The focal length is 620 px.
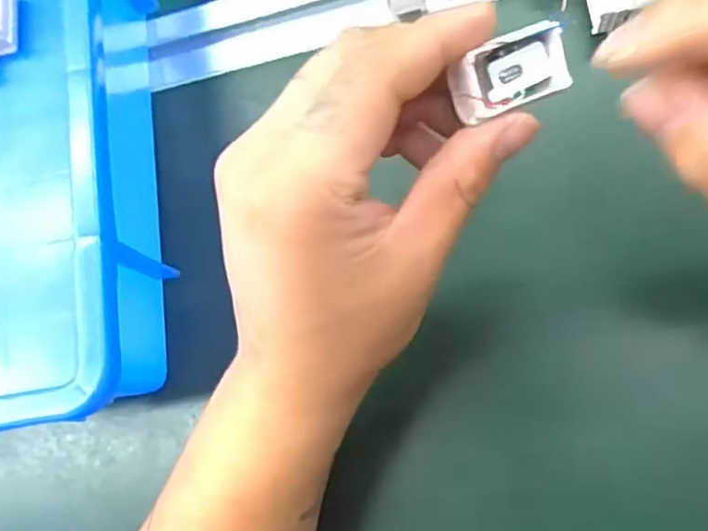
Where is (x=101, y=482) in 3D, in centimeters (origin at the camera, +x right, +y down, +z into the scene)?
(-13.5, 11.7, 32.8)

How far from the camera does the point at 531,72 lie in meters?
0.20

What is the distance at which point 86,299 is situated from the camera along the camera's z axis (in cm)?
24.7

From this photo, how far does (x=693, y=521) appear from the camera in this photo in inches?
10.88

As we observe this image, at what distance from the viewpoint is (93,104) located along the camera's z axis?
27.0cm

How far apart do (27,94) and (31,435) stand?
0.620ft

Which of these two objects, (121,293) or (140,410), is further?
(140,410)

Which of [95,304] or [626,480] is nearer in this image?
[95,304]

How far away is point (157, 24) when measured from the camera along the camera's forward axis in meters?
0.37

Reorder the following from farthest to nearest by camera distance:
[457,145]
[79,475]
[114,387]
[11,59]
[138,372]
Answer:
[11,59], [79,475], [138,372], [114,387], [457,145]

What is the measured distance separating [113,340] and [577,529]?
23.4 cm

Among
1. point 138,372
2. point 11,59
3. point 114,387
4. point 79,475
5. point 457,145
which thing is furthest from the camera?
point 11,59

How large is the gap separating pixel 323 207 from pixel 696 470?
23.3cm

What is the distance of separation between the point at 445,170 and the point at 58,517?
0.30 m

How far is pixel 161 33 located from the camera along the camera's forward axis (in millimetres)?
370

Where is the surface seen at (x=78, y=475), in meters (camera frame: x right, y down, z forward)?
(-0.148, 0.114, 0.332)

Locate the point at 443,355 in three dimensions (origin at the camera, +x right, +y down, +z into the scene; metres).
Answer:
(0.048, 0.048, 0.321)

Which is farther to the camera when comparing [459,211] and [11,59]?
[11,59]

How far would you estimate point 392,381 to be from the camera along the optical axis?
31.9 centimetres

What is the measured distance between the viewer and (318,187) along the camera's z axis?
0.576 ft

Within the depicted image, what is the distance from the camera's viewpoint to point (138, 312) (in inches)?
10.90

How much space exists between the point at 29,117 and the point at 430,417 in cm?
27.7

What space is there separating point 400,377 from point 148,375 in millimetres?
124
